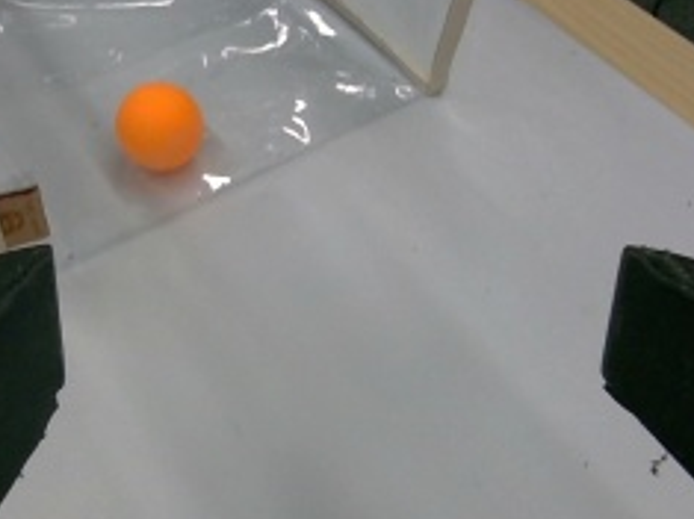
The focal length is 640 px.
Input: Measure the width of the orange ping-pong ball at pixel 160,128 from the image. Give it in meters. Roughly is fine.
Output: It's about 0.04 meters across.
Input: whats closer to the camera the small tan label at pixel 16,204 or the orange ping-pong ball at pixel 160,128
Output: The small tan label is in front.
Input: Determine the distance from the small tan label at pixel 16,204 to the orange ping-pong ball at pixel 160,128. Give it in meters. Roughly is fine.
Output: Estimated: 0.08 meters.
